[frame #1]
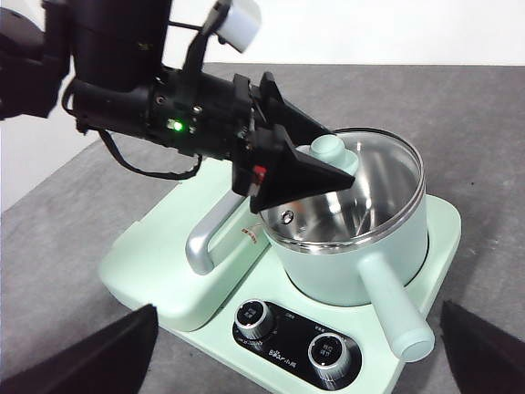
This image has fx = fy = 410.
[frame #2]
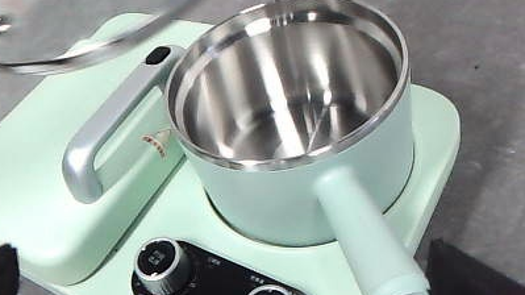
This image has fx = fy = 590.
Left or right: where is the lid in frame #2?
Left
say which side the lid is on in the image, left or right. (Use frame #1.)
Right
